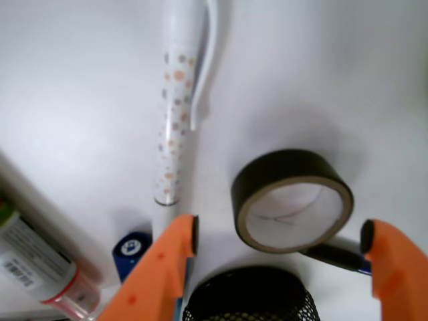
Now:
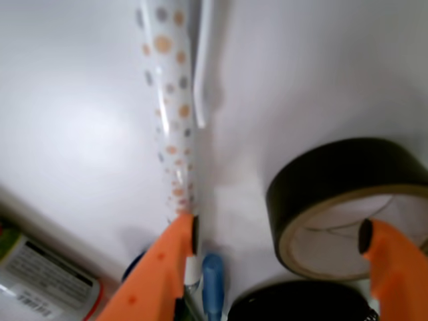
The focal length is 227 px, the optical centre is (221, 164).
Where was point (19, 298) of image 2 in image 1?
[6, 265]
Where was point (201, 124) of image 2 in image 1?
[193, 128]
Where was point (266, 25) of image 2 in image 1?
[241, 71]
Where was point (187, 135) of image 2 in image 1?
[182, 134]
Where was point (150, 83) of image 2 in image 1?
[164, 97]
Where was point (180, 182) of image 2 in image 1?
[172, 168]
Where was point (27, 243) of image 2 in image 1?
[21, 217]
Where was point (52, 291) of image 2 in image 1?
[37, 262]
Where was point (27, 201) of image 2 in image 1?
[29, 178]
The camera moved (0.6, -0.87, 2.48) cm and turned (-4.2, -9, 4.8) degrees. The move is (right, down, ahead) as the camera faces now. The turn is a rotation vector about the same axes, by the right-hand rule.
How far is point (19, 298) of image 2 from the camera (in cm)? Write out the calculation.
Match in image 1: (6, 265)
Lens distortion: too large to triangulate
Depth by eye ≈ 8.2 cm
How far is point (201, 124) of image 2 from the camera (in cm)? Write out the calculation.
Match in image 1: (193, 128)
Lens distortion: small
With the camera's turn undone = (193, 128) rotated by (4.2, 9, -4.8) degrees = (225, 112)
Shift in x = 225 − 201 = 24 px
Pixels from centre = 225 − 221 = 4 px
Depth = (focal length × move right − pixels from centre × move ahead) / shift = (227 × 0.6 − 4 × 2.48) / 24 = (136.2 − 9.92) / 24 = 126.28 / 24 = 5.3 cm
